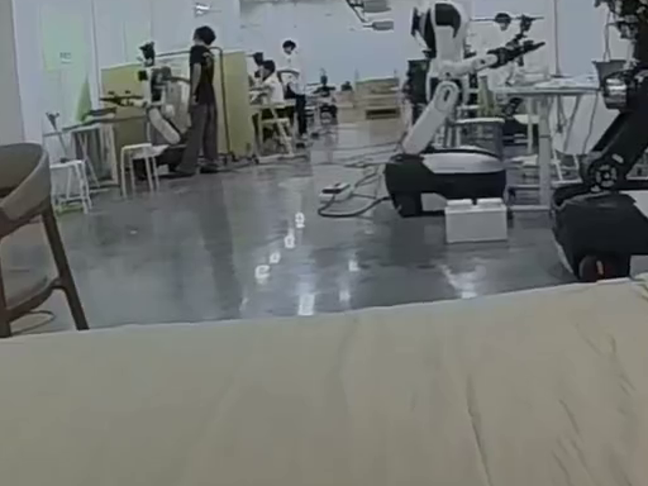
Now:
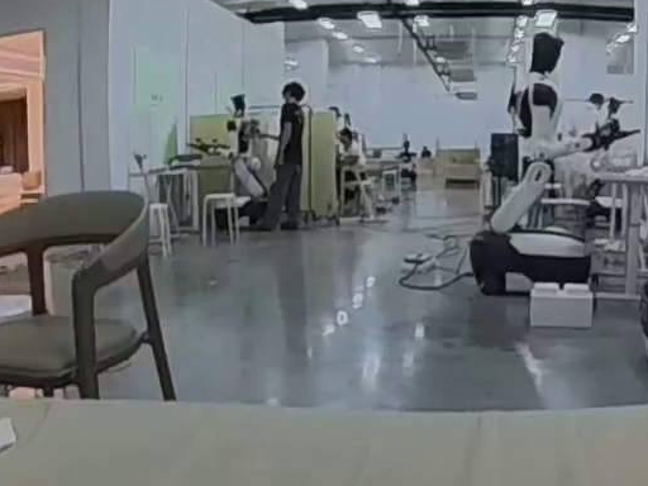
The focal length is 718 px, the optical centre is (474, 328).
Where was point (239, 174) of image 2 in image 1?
[155, 122]
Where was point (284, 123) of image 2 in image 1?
[193, 65]
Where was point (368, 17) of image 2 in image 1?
out of view
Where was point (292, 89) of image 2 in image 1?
[203, 33]
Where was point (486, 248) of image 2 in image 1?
[400, 171]
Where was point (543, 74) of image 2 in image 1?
out of view
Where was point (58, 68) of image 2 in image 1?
out of view
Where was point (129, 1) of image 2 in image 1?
out of view
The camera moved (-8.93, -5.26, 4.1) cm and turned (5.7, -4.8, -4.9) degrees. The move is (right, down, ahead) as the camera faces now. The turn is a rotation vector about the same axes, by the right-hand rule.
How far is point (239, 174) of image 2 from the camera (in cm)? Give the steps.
Same point in image 1: (155, 122)
Lens distortion: too large to triangulate
Depth ≈ 686.8 cm
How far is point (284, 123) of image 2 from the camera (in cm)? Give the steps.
Same point in image 1: (193, 65)
Lens distortion: too large to triangulate
Depth ≈ 695.6 cm
